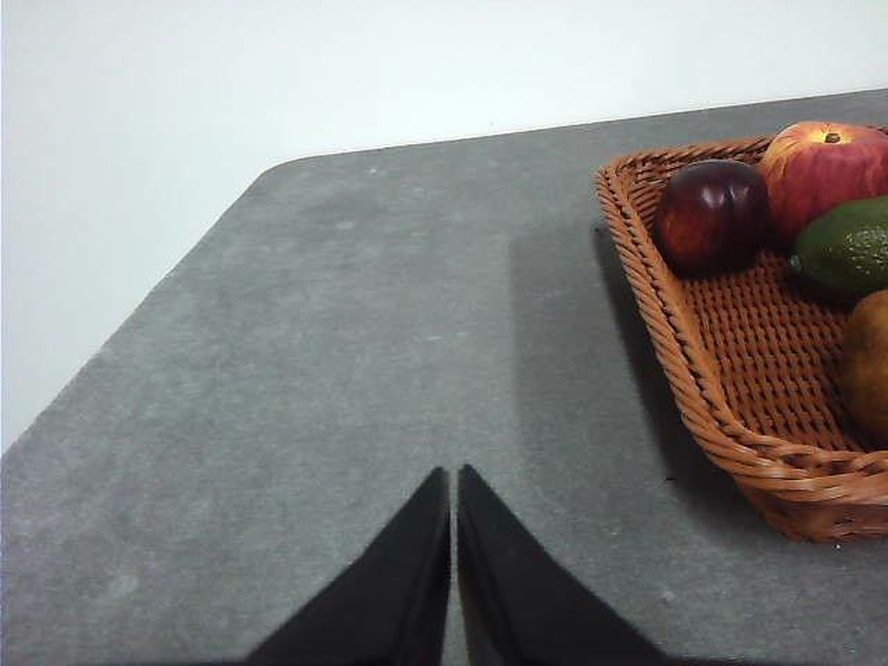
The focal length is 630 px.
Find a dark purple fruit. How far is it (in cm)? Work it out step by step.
Pixel: (711, 211)
Edge pixels: (709, 160), (709, 274)
Size in the image = 274 - 160 = 114 px
Physical size ≈ 6.4 cm
Depth = focal length * physical size / size in the image = 630 * 6.4 / 114 = 35.4 cm
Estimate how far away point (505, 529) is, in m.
0.095
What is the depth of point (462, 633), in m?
0.220
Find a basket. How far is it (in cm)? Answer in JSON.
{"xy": [694, 348], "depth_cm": 24.3}
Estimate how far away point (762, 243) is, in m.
0.357
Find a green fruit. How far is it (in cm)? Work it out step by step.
Pixel: (849, 249)
Edge pixels: (838, 206), (838, 297)
Size in the image = 297 - 206 = 91 px
Physical size ≈ 4.6 cm
Depth = focal length * physical size / size in the image = 630 * 4.6 / 91 = 31.8 cm
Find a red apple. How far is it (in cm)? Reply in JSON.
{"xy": [822, 169], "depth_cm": 33.6}
